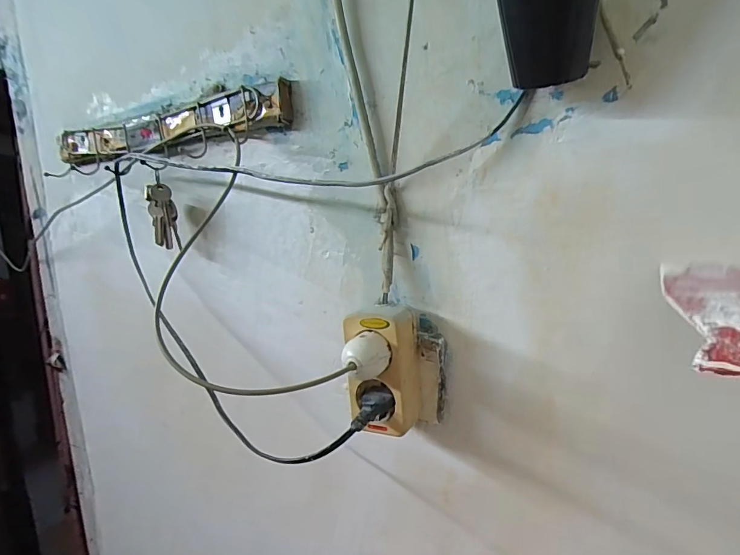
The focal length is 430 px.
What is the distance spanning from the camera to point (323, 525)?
512mm

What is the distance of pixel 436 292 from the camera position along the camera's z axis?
15.42 inches

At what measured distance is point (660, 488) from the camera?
327 millimetres

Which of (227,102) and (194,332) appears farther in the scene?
(194,332)

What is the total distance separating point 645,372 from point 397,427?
0.647ft

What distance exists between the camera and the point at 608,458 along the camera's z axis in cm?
33.8

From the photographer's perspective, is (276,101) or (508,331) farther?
(276,101)

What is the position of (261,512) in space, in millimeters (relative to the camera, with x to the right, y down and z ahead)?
(-149, 322, 584)

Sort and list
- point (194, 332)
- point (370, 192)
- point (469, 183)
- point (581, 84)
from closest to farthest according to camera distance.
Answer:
1. point (581, 84)
2. point (469, 183)
3. point (370, 192)
4. point (194, 332)

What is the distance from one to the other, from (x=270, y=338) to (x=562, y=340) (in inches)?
12.76

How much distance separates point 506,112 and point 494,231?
0.09m

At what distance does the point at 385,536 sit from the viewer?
0.47 m

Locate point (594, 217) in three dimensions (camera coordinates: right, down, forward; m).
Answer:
(0.169, -0.045, 0.321)

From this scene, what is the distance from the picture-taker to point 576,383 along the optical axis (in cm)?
34.3

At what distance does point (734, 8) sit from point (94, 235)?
0.80 m

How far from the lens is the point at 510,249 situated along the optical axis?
0.35 metres

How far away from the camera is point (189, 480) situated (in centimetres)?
62.7

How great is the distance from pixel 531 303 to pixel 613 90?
0.17 m

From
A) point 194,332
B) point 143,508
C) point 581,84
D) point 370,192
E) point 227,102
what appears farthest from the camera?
point 143,508

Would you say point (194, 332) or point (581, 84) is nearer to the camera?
point (581, 84)

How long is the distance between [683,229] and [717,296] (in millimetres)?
56

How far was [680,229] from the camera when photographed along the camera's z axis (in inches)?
11.68

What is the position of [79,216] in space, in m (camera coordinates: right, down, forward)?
(-0.462, -0.097, 0.676)
